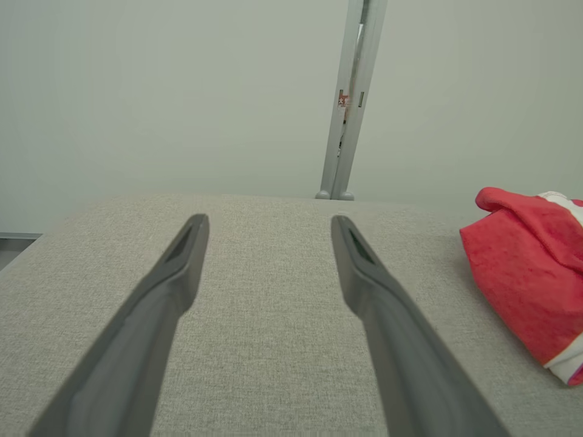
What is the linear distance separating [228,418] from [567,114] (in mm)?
1026

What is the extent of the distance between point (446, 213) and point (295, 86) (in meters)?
0.420

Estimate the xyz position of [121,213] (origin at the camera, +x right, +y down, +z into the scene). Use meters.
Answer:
(-0.238, -0.006, 0.392)

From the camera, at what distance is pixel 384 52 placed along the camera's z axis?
662 millimetres

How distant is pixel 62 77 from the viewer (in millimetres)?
596

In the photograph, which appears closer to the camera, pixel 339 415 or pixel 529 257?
pixel 339 415

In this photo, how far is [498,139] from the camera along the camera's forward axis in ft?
2.614

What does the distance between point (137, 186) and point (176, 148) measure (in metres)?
0.153

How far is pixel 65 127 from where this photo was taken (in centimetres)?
64.9

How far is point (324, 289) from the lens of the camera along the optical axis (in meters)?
0.295

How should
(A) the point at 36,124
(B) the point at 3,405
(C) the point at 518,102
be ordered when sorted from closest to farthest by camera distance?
(B) the point at 3,405 → (A) the point at 36,124 → (C) the point at 518,102

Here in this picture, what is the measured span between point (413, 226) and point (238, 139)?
463 millimetres

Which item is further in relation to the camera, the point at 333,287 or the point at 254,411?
the point at 333,287

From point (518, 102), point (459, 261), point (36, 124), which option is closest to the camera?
point (459, 261)

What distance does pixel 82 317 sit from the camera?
23.8cm

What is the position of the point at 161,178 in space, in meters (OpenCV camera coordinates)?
(-0.340, -0.105, 0.746)

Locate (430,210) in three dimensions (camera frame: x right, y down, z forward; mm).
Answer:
(219, -13, 492)

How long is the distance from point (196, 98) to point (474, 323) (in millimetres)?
656

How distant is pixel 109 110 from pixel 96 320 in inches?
23.38

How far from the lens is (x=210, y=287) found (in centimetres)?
28.2

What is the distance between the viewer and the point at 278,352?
0.766 feet

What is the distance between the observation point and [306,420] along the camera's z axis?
19.8cm

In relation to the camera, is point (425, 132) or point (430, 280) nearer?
point (430, 280)
